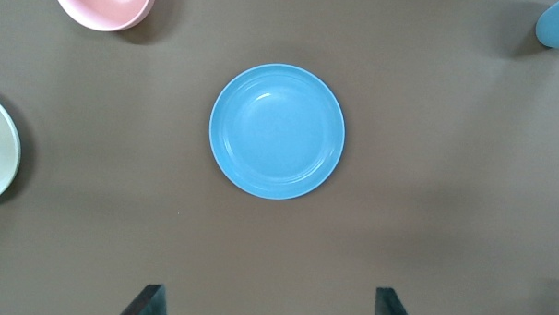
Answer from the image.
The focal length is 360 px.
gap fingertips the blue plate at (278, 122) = 16 inches
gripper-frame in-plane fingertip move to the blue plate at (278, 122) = 1 inch to the left, 3 inches up
